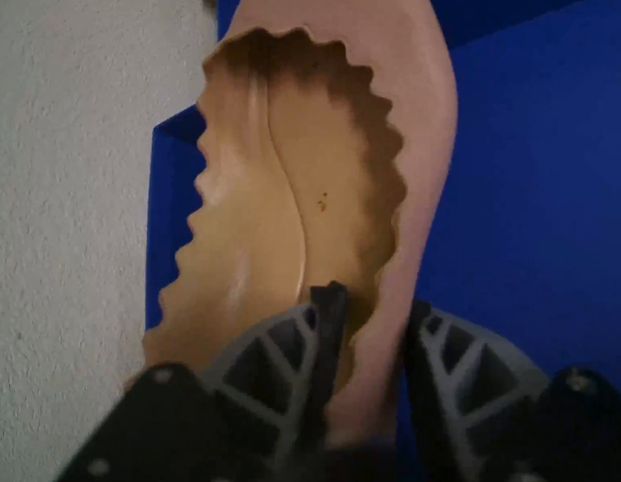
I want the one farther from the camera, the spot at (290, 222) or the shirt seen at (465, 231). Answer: The camera can't see the shirt from here.
